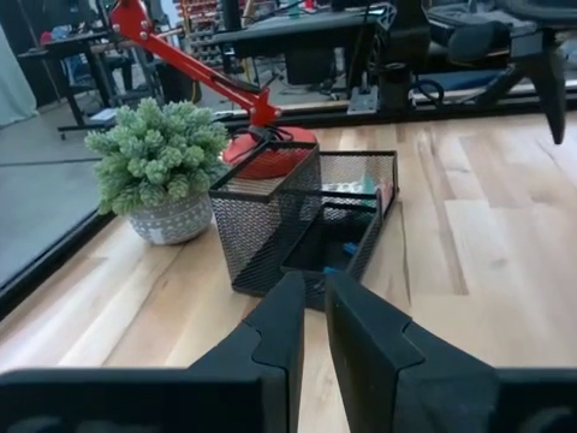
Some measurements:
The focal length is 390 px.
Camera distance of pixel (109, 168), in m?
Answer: 0.37 metres
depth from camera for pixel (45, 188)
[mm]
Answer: 2784 millimetres
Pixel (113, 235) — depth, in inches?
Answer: 19 inches
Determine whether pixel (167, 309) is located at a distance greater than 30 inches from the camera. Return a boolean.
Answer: false
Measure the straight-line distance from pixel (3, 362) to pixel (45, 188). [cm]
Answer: 294 centimetres
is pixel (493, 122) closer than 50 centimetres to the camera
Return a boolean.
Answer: false
